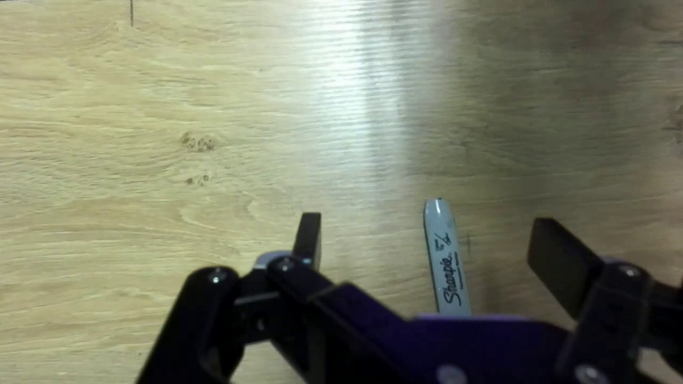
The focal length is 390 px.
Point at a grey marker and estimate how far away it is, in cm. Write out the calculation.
Position in the image: (439, 223)
Opposite edges: (430, 260), (459, 255)
Span in the image = √((459 − 430)² + (260 − 255)²) = 29 px
True span ≈ 1.9 cm
Depth = focal length × true span / span in the image = 390 × 1.9 / 29 = 25.6 cm
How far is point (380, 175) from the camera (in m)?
0.27
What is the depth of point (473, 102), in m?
0.27
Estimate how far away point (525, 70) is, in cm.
26.7
